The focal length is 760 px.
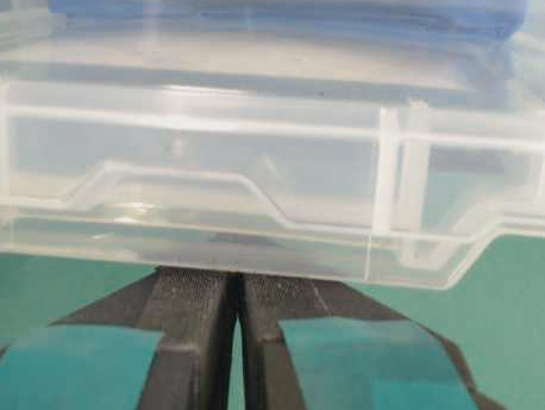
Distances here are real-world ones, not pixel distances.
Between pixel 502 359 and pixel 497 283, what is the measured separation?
32mm

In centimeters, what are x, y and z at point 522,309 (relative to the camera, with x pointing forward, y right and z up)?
(30.0, 9.7, -4.1)

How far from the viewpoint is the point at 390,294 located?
303 millimetres

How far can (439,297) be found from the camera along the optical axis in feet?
0.99

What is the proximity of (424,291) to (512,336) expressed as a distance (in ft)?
0.13

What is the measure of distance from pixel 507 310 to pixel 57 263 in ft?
0.60

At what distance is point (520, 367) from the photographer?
1.002 ft

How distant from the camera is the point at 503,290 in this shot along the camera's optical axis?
0.30 meters

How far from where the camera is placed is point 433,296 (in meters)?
0.30

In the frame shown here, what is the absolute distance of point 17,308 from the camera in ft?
1.04

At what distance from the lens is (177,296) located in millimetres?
108

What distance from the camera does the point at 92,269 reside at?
311 mm

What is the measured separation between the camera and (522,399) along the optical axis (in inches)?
12.14

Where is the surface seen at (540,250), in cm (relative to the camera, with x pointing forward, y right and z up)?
(29.3, 10.2, -1.7)

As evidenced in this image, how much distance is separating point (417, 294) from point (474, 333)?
0.03 metres

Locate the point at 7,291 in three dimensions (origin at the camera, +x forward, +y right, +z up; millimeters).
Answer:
(317, -113, -37)
